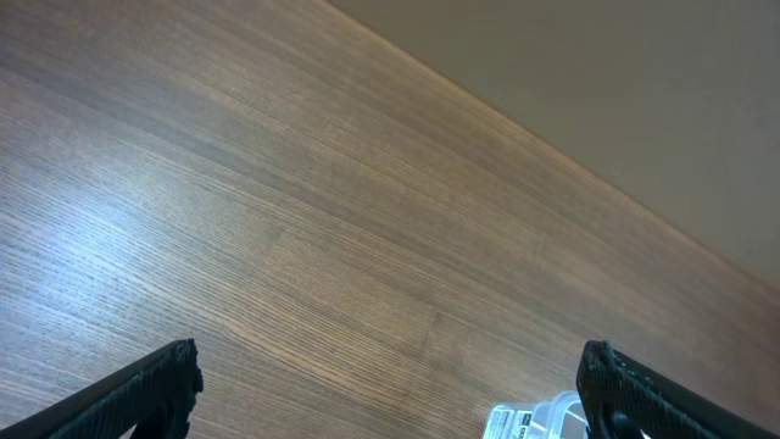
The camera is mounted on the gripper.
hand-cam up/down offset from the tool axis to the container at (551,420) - Down by 0.18 m
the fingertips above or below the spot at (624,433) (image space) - Above
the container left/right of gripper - Right
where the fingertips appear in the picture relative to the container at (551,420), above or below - Above
